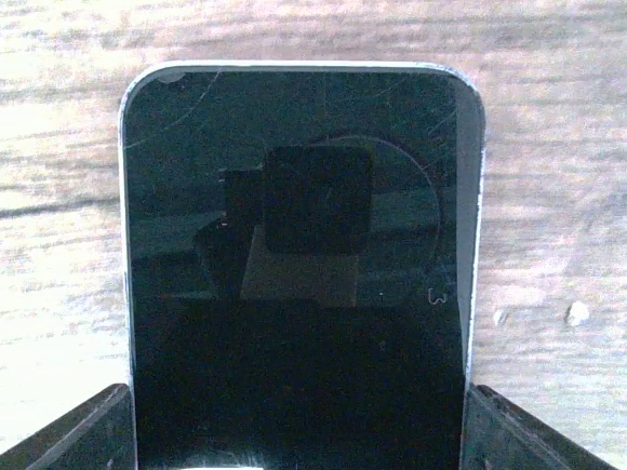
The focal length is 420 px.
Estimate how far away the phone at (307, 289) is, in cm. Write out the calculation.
True size ≈ 7.0 cm
Edges: (127, 289), (474, 289)
Apparent size = 474 - 127 = 347 px
Depth = focal length × true size / apparent size = 420 × 7.0 / 347 = 8.5 cm
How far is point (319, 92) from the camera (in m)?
0.079
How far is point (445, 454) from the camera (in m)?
0.089
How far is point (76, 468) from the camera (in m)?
0.071
